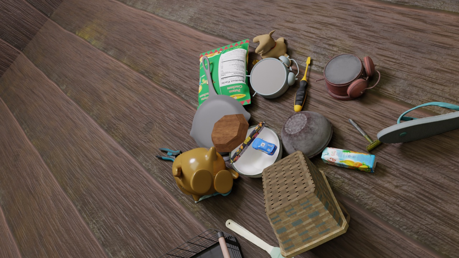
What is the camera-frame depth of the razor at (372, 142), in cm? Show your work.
Edges: (348, 118), (381, 144)
Physical size across the view: about 10.6 cm
Size in the image = sqrt((381 - 348)^2 + (144 - 118)^2) = 42 px
Focal length: about 330 px
Depth = focal length * physical size / size in the image = 330 * 10.6 / 42 = 83.3 cm
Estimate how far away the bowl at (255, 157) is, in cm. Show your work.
Edges: (276, 133), (239, 174)
Physical size across the view: about 15.5 cm
Size in the image = sqrt((276 - 239)^2 + (174 - 133)^2) = 55 px
Depth = focal length * physical size / size in the image = 330 * 15.5 / 55 = 93.0 cm
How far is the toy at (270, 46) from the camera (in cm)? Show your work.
Edges: (253, 42), (284, 42)
Physical size across the view: about 10.3 cm
Size in the image = 284 - 253 = 31 px
Depth = focal length * physical size / size in the image = 330 * 10.3 / 31 = 109.6 cm
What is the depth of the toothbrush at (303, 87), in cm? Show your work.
Edges: (307, 57), (298, 111)
Physical size across the view: about 16.5 cm
Size in the image = sqrt((307 - 298)^2 + (111 - 57)^2) = 55 px
Depth = focal length * physical size / size in the image = 330 * 16.5 / 55 = 99.0 cm
